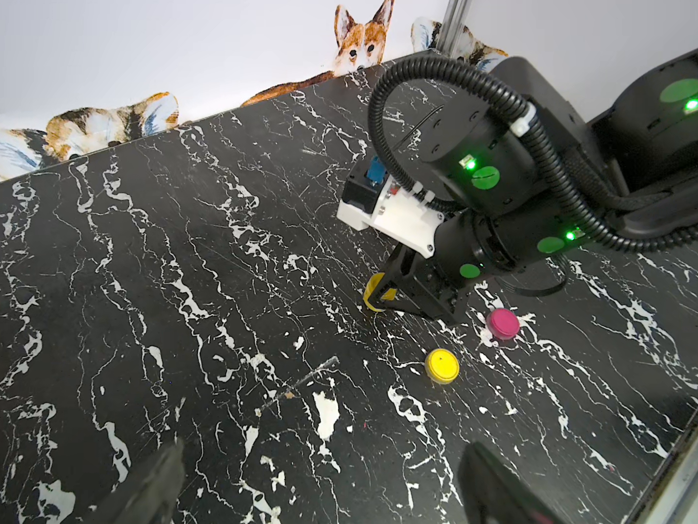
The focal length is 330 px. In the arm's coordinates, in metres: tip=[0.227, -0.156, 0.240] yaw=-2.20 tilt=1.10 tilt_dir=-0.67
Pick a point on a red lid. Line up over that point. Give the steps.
Red lid: at (502, 320)
Going straight down, the gripper lands at: (302, 506)
Error right in the image ~ 0.227 m
Error up in the image ~ 0.170 m
Image right, in the arm's axes = (cos(yaw), sin(yaw)) = (cos(-2.20), sin(-2.20)) = (-0.589, -0.808)
Image up, in the arm's axes = (-sin(yaw), cos(yaw)) = (0.808, -0.589)
Move = error right * image right + error up * image up = 0.227 * (-0.589, -0.808) + 0.170 * (0.808, -0.589) = (0.004, -0.284) m
Target = tip + move = (0.227, -0.156) + (0.004, -0.284) = (0.231, -0.440) m
Length of the move = sqrt(0.004**2 + (-0.284)**2) = 0.284 m
Lined up already (within 0.02 m)? 0.284 >= 0.02, so no
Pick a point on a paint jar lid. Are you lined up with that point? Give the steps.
Paint jar lid: at (440, 360)
Going straight down, the gripper lands at: (302, 506)
Error right in the image ~ 0.142 m
Error up in the image ~ 0.122 m
Image right, in the arm's axes = (cos(yaw), sin(yaw)) = (cos(-2.20), sin(-2.20)) = (-0.589, -0.808)
Image up, in the arm's axes = (-sin(yaw), cos(yaw)) = (0.808, -0.589)
Move = error right * image right + error up * image up = 0.142 * (-0.589, -0.808) + 0.122 * (0.808, -0.589) = (0.015, -0.187) m
Target = tip + move = (0.227, -0.156) + (0.015, -0.187) = (0.242, -0.343) m
Length of the move = sqrt(0.015**2 + (-0.187)**2) = 0.188 m
Lined up (within 0.02 m)? 0.188 >= 0.02, so no
